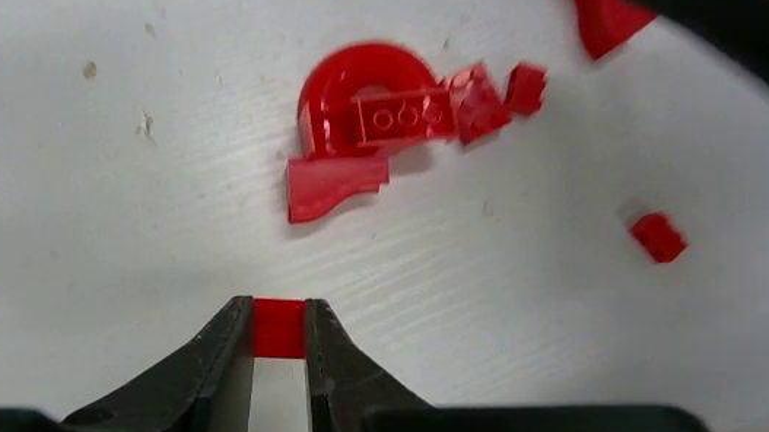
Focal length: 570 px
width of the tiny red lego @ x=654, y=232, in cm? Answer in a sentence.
The physical width of the tiny red lego @ x=654, y=232 comes out to 1.2 centimetres.

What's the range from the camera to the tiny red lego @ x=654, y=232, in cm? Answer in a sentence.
In camera coordinates, the tiny red lego @ x=654, y=232 has a depth of 19.9 centimetres.

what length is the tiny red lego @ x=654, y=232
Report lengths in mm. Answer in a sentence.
In the real world, the longest dimension of the tiny red lego @ x=654, y=232 is about 18 millimetres.

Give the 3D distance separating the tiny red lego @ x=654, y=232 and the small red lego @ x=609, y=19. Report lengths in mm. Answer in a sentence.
A string stretched from the tiny red lego @ x=654, y=232 to the small red lego @ x=609, y=19 would measure 76 millimetres.

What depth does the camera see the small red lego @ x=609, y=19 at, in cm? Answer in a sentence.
Measured from the camera, the small red lego @ x=609, y=19 is 19.5 centimetres away.

